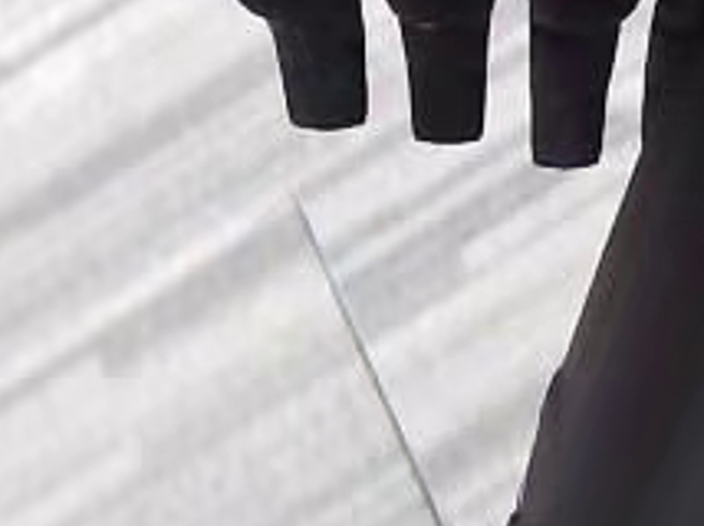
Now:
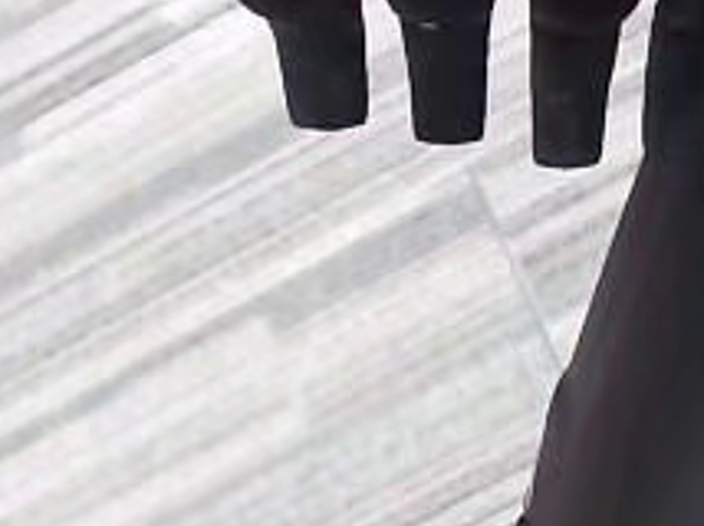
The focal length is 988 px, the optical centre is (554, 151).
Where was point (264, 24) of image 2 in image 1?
moved
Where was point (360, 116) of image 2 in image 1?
on the gripper
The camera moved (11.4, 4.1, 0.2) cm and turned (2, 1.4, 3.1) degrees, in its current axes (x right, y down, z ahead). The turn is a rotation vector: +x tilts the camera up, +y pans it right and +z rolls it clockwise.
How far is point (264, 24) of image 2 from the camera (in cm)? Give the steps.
Same point in image 1: it moved, so can't triangulate
Depth by eye ~ 6.6 cm
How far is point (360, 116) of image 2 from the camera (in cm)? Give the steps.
Same point in image 1: it moves with the camera, so can't triangulate
Depth by eye ~ 7.2 cm
